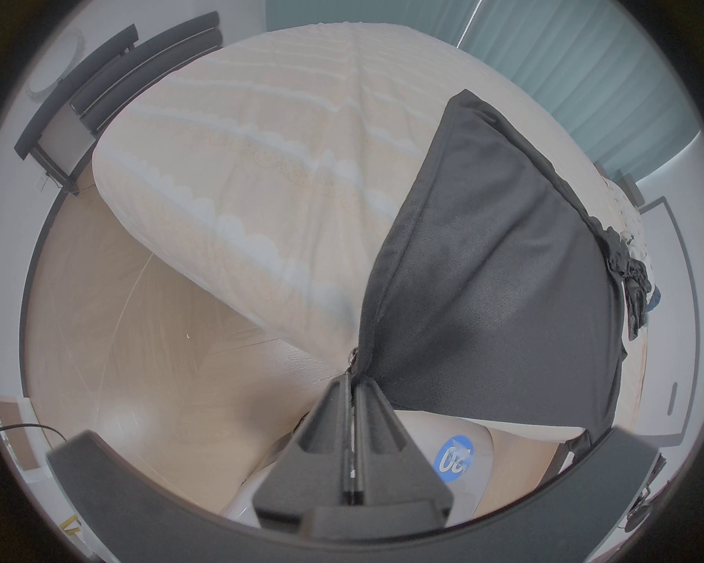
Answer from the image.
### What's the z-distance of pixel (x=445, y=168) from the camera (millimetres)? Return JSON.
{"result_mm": 140}

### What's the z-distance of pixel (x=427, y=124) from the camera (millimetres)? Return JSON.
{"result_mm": 160}

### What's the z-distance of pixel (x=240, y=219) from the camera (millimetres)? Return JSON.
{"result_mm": 108}

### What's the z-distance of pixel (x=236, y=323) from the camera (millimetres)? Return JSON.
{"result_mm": 469}

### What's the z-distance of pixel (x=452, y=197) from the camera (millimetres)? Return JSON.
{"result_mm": 132}

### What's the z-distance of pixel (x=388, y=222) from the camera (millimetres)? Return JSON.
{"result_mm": 120}

